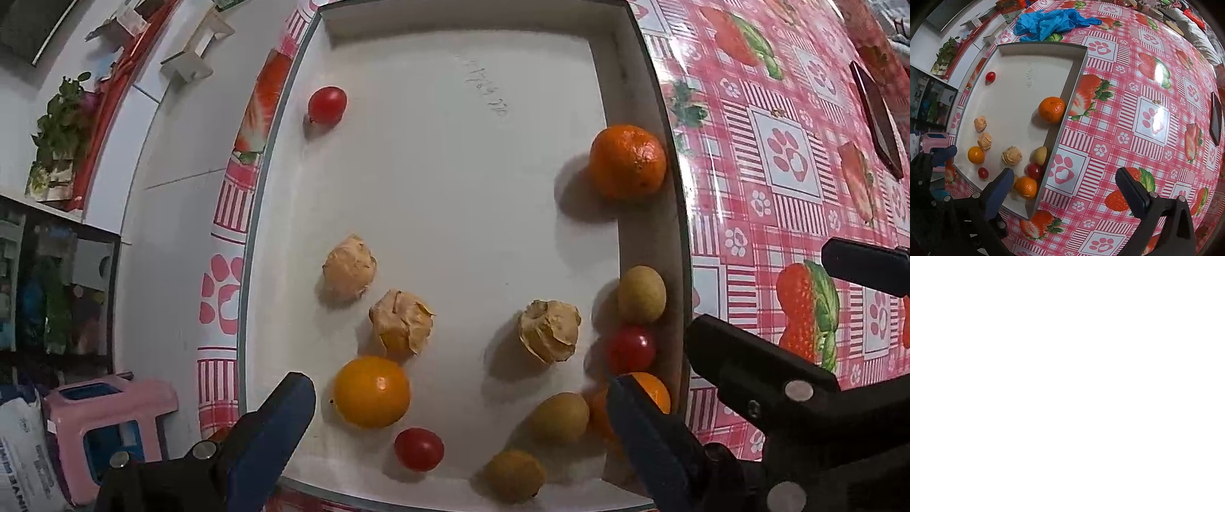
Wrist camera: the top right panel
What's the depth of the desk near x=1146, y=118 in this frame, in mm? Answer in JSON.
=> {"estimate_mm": 169}
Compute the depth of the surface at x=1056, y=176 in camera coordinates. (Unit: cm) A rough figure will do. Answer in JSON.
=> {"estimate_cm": 18}
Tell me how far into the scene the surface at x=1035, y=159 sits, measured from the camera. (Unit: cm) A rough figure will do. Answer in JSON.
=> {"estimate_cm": 17}
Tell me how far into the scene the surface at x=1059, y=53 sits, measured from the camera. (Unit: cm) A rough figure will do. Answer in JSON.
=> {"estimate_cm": 19}
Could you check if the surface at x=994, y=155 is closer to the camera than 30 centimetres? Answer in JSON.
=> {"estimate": true}
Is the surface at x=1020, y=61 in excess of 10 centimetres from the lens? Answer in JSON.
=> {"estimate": true}
